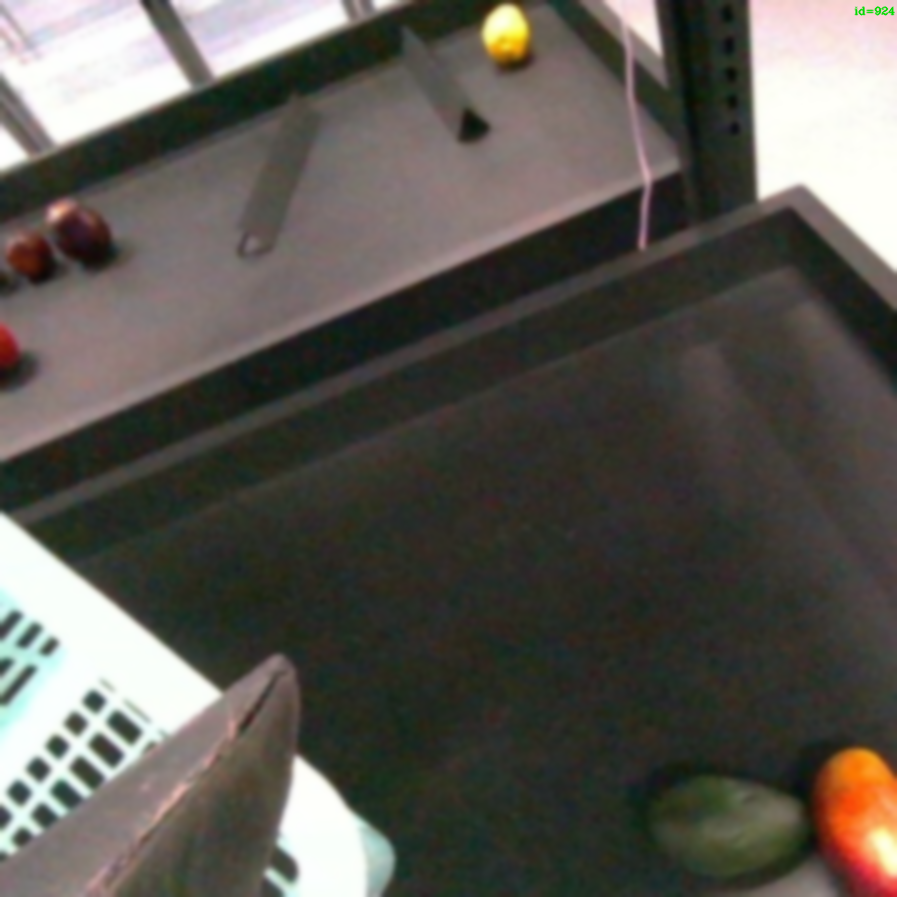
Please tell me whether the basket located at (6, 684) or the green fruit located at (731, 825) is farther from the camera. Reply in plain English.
Of the basket located at (6, 684) and the green fruit located at (731, 825), the camera is farther from the green fruit.
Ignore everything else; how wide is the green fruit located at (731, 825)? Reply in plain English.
The width of the green fruit located at (731, 825) is 2.4 inches.
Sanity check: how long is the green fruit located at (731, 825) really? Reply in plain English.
The length of the green fruit located at (731, 825) is about 4.0 inches.
